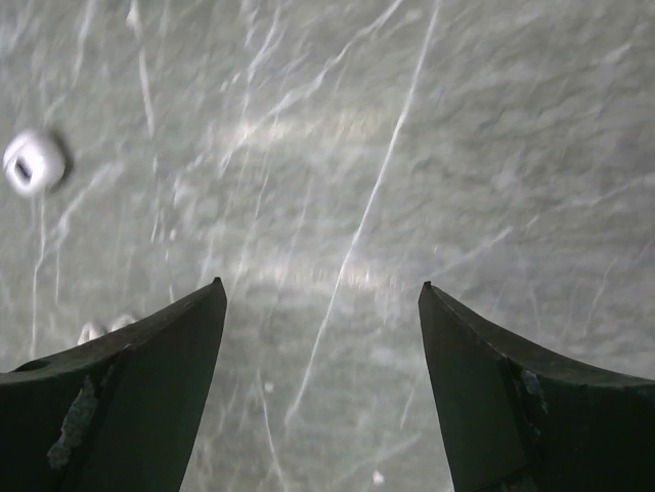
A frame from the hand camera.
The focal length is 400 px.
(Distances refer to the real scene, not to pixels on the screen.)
The Euclidean distance from point 59,416 to point 487,200 measures 8.8 inches.
The camera depth at point 157,57 is 11.4 inches.
The distance from the camera to point 59,416 is 2.4 inches.
